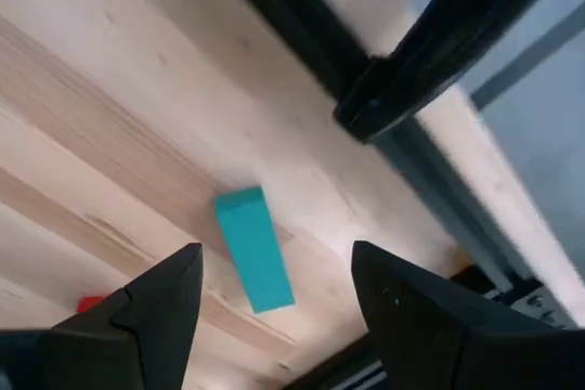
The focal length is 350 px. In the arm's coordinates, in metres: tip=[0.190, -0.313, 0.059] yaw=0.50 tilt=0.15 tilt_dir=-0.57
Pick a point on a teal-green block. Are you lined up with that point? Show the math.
Teal-green block: at (252, 263)
Spot straight below the gripper: (260, 169)
Error right in the picture ≈ -0.004 m
Error up in the picture ≈ -0.047 m
Picture right, in the arm's axes = (cos(yaw), sin(yaw)) = (cos(0.50), sin(0.50)) = (0.878, 0.479)
Picture up, in the arm's axes = (-sin(yaw), cos(yaw)) = (-0.479, 0.878)
Move = error right × picture right + error up × picture up = -0.004 × (0.878, 0.479) + (-0.047) × (-0.479, 0.878) = (0.019, -0.043) m
New position = tip + move = (0.190, -0.313) + (0.019, -0.043) = (0.209, -0.356) m
Distance to move = √(0.019² + (-0.043)²) = 0.047 m
Lined up (within 0.02 m)? 0.047 ≥ 0.02, so no
